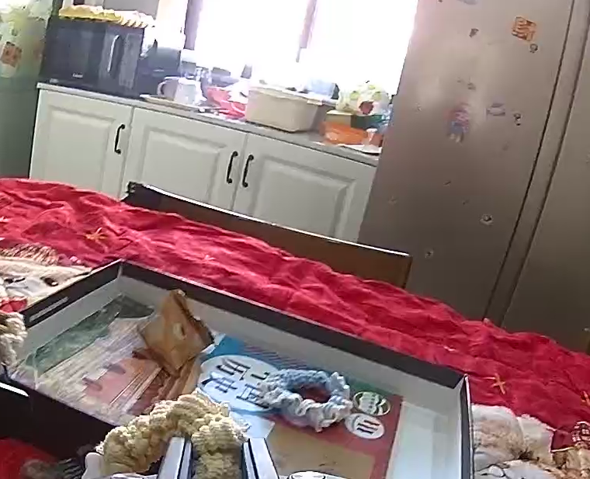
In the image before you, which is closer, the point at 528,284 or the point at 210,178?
the point at 528,284

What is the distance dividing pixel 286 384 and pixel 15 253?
33.0cm

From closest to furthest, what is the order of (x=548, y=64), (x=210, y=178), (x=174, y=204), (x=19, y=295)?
1. (x=19, y=295)
2. (x=174, y=204)
3. (x=548, y=64)
4. (x=210, y=178)

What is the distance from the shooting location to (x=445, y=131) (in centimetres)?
143.1

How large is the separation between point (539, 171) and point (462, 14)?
17.22 inches

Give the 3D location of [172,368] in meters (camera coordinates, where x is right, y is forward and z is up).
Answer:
(-0.089, 0.410, -0.094)

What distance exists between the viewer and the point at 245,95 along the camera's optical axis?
7.018ft

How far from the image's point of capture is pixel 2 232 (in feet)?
1.949

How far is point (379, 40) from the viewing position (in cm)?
219.7

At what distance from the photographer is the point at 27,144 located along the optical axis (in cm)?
225.2

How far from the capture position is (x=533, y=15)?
1.308m

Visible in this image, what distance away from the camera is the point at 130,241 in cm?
64.6

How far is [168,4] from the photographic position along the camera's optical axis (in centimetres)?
229.2

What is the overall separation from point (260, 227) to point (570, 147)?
92.6 centimetres

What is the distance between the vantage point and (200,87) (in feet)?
6.862

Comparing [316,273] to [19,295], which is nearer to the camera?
[19,295]

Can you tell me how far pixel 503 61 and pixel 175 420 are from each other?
142.5cm

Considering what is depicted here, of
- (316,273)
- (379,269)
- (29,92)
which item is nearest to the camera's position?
(316,273)

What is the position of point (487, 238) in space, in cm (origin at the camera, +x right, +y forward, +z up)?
(50.3, 145.4, 1.1)

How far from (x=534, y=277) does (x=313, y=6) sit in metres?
1.428

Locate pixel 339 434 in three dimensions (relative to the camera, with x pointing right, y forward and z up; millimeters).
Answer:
(33, 388, -134)

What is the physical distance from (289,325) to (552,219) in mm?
1146
